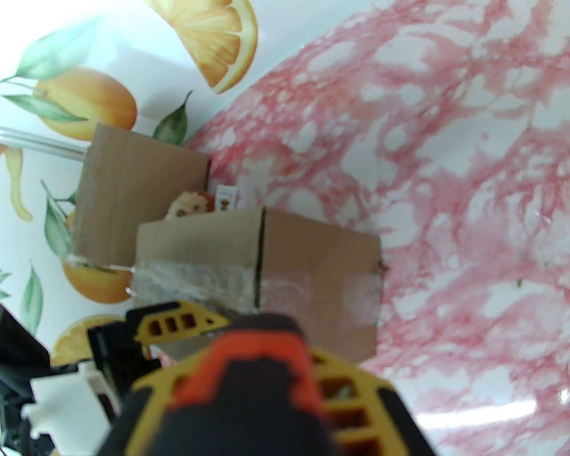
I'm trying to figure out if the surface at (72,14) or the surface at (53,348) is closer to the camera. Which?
the surface at (72,14)
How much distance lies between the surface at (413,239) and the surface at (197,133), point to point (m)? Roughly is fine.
0.52m
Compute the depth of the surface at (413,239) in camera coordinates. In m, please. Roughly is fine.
0.26m
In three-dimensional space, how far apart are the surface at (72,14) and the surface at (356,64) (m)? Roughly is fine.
0.45m
